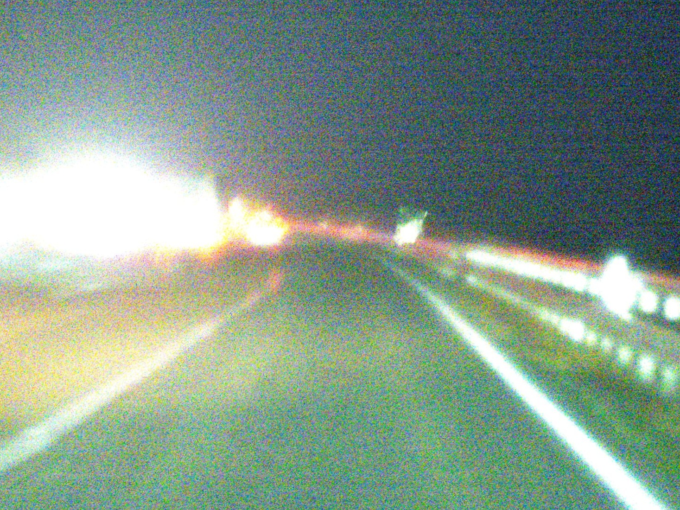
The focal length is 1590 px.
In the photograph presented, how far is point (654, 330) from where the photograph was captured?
638 inches

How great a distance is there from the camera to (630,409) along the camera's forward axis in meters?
13.6

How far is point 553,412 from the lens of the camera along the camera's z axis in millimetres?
13235

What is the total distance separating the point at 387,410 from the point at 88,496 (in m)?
4.76

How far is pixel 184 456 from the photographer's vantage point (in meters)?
10.1

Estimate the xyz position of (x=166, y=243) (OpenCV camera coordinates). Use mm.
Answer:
(-8594, -568, 78484)

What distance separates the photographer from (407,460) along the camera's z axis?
10.2 metres

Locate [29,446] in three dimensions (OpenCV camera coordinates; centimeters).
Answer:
(-209, 128, 1070)

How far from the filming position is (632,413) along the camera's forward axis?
44.2ft

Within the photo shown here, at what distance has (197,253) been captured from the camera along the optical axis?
78536mm

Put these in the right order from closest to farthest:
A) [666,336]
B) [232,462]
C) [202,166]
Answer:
[232,462], [666,336], [202,166]

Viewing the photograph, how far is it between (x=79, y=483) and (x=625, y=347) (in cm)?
1061

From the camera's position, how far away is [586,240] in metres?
16.3

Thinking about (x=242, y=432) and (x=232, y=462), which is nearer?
(x=232, y=462)

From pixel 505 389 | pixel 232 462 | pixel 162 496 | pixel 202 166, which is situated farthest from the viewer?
pixel 202 166

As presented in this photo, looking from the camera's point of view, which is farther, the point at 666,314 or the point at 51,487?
the point at 666,314

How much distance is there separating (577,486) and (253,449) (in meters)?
2.30

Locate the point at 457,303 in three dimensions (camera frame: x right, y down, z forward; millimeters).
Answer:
(2162, 894, 29211)

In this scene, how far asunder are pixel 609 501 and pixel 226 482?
222 centimetres

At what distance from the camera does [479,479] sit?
9715 mm

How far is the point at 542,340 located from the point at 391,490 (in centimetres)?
1198

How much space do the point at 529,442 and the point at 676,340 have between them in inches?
203

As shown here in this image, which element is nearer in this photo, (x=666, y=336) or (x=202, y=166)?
(x=666, y=336)
